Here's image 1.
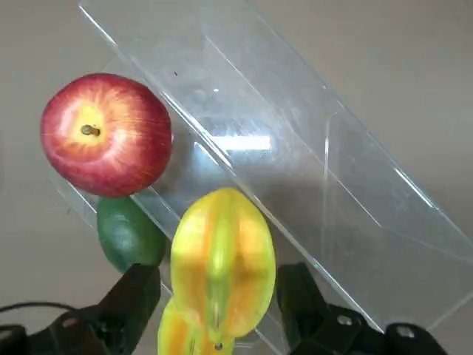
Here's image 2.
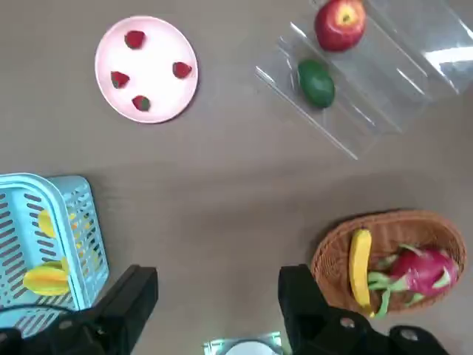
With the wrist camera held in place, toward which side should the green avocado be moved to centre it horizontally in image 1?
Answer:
right
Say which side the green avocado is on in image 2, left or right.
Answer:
right
